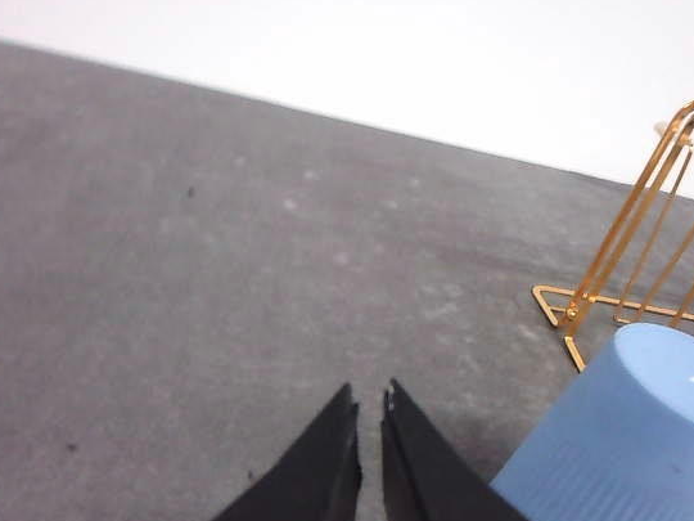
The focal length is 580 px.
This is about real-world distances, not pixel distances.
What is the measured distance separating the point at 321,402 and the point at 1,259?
0.198 meters

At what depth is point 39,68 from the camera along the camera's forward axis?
24.19 inches

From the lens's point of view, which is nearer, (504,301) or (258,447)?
(258,447)

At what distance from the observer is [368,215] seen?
19.92 inches

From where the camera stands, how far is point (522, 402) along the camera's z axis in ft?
1.111

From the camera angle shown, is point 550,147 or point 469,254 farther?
point 550,147

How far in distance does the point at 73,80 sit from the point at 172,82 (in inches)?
4.24

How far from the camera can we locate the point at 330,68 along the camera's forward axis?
2.292ft

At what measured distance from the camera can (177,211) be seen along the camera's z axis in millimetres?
430

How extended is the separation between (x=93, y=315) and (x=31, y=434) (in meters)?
0.081

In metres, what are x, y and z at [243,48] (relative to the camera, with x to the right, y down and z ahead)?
(-0.119, -0.245, 0.683)

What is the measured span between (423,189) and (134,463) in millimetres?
415

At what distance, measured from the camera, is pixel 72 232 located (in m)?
0.376

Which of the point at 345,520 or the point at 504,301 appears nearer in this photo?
the point at 345,520

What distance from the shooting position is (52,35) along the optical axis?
667 millimetres

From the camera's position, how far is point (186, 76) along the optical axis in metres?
0.695

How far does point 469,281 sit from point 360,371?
0.158m

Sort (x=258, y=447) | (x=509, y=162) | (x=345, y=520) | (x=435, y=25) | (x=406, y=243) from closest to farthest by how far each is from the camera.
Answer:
(x=345, y=520) → (x=258, y=447) → (x=406, y=243) → (x=435, y=25) → (x=509, y=162)

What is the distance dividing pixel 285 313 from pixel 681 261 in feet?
1.478

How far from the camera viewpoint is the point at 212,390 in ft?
0.950

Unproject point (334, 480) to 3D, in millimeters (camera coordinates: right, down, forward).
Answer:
(-2, 32, 85)

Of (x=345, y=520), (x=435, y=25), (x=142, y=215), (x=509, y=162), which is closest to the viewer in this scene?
(x=345, y=520)

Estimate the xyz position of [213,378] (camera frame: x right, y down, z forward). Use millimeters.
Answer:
(-67, 59, 297)
